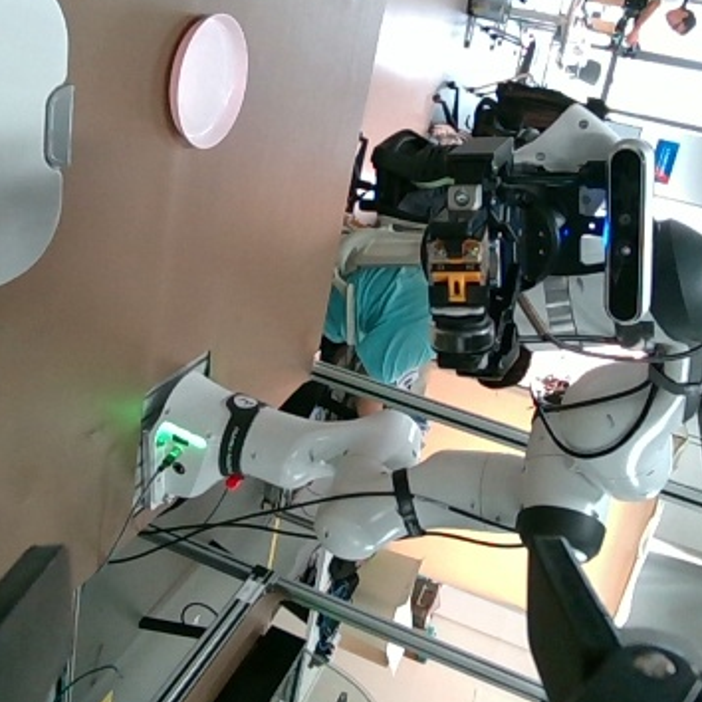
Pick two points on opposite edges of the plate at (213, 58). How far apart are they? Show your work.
Actual span ≈ 15.8 cm
Opposite edges: (202, 148), (215, 15)
Span in pixels = √((215 - 202)² + (148 - 15)²) = 134 px
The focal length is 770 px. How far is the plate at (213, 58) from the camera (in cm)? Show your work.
Depth = focal length × actual span / span in pixels = 770 × 15.8 / 134 = 90.8 cm
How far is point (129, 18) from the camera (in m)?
0.78
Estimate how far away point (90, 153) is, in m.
0.78
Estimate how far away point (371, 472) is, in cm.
100.7
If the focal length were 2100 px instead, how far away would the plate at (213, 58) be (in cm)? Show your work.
Depth = focal length × actual span / span in pixels = 2100 × 15.8 / 134 = 247.6 cm
